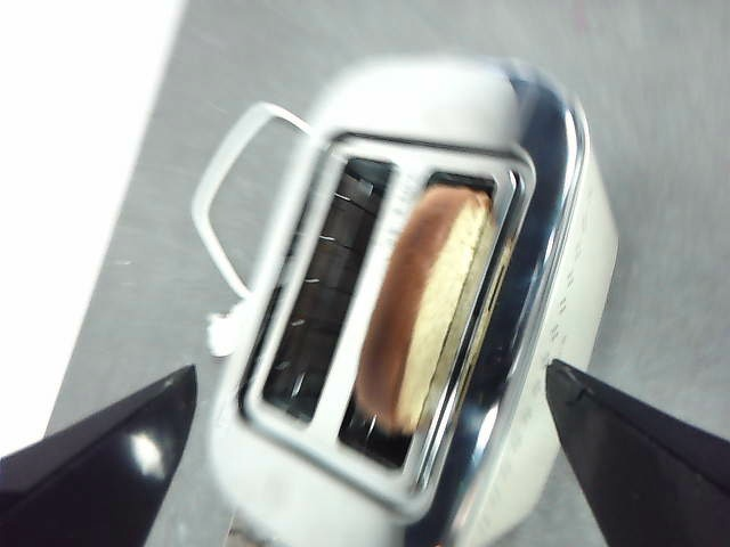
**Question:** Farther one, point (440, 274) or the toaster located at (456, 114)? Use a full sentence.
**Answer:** Depth comparison of point (440, 274) and the toaster located at (456, 114): the farther is the toaster located at (456, 114).

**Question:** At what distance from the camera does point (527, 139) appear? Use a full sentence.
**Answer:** Seen from the camera, point (527, 139) lies at a depth of 23.1 centimeters.

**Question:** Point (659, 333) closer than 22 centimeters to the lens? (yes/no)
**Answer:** No

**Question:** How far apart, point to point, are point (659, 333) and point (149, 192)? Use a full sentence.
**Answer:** Measured point to point, point (659, 333) and point (149, 192) are 57.9 centimeters apart.

